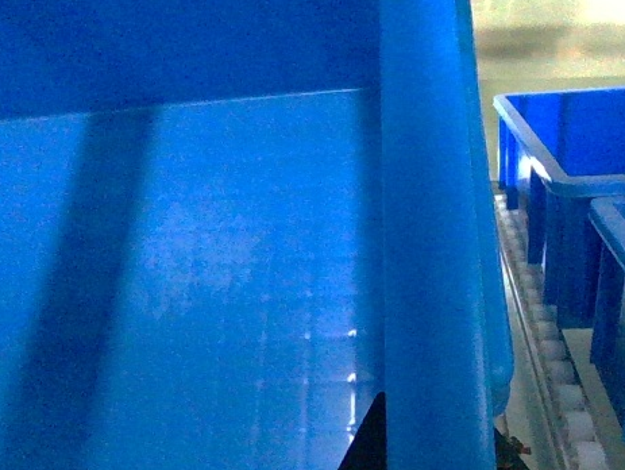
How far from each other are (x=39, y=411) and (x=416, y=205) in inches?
9.33

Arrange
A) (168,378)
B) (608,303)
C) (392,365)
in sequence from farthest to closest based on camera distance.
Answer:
(608,303) > (168,378) > (392,365)

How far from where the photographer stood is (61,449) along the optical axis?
0.26 meters

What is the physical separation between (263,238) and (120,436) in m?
0.11

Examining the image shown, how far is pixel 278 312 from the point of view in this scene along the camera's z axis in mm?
259

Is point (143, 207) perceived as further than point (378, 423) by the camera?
Yes

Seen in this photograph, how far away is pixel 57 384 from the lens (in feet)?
0.86

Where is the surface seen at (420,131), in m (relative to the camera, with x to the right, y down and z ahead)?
(0.020, -0.019, 0.103)

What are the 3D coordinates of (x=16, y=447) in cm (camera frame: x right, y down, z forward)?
(-13.9, 10.1, 26.3)

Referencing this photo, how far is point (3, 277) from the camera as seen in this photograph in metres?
0.30

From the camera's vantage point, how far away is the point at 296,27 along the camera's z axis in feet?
0.98

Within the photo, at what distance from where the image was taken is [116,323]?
0.902 feet

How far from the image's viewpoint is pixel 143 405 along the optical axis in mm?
248

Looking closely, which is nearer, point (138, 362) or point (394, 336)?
point (394, 336)

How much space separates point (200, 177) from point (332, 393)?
5.45 inches

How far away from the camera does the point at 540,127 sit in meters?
0.84

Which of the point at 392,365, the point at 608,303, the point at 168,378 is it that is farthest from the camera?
the point at 608,303

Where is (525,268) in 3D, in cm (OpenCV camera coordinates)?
(27.0, 4.2, 66.4)

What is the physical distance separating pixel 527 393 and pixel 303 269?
1.163 ft

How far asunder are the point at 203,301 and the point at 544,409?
1.229 feet

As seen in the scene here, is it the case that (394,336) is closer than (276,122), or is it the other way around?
(394,336)

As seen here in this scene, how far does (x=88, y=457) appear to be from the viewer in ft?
0.83

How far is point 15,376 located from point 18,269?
0.06 m
